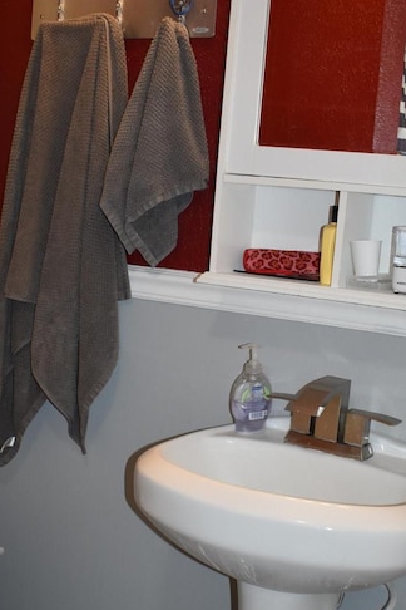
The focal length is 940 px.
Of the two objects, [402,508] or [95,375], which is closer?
[402,508]

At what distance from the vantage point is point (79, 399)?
7.01 ft

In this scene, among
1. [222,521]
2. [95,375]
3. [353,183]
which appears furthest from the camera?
[95,375]

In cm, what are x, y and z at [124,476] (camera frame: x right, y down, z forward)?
(-19, 41, 223)

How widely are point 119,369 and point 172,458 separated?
0.50 meters

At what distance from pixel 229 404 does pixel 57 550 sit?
2.14 ft

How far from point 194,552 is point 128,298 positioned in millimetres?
748

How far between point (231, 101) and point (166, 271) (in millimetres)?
450

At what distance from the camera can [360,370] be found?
6.28 feet

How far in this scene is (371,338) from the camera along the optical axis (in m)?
1.89

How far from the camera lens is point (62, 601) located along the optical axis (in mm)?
2356

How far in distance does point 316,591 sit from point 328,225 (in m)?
0.68

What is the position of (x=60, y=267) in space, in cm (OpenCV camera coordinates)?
(-31, -8, 208)

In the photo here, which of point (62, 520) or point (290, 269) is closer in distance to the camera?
point (290, 269)

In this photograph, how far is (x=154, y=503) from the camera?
5.08 feet

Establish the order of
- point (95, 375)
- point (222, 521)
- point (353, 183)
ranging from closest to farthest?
point (222, 521) < point (353, 183) < point (95, 375)

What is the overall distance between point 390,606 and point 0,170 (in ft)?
4.59

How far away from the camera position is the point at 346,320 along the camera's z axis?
190cm

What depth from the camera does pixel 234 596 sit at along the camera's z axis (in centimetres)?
209

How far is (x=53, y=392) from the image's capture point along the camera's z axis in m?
2.14

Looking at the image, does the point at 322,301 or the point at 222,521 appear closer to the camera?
the point at 222,521

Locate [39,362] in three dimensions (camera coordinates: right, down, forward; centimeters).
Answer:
(-37, 13, 211)

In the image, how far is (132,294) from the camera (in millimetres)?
2179
